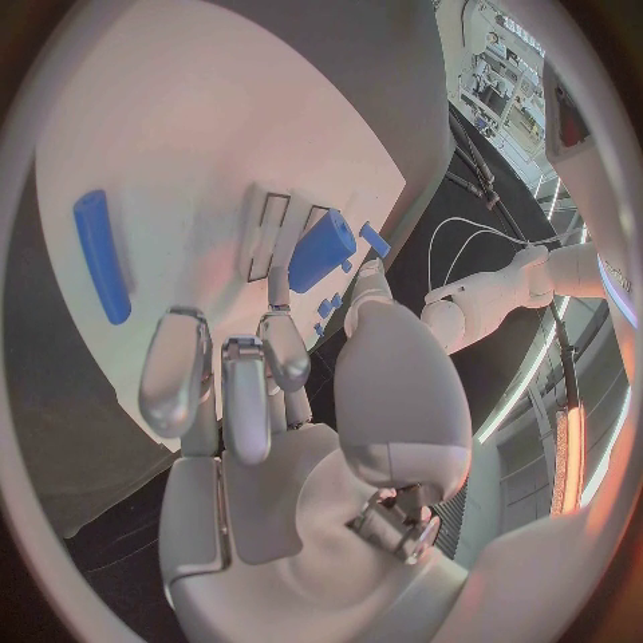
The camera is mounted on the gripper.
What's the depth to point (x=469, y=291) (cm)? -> 27.8 centimeters
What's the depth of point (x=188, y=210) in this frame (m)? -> 0.073 meters
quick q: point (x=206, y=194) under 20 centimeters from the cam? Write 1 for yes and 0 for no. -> 1
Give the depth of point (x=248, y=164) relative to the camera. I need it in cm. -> 8.1 centimeters
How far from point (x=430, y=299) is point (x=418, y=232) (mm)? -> 399 millimeters
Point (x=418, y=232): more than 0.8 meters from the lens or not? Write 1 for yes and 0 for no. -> 0
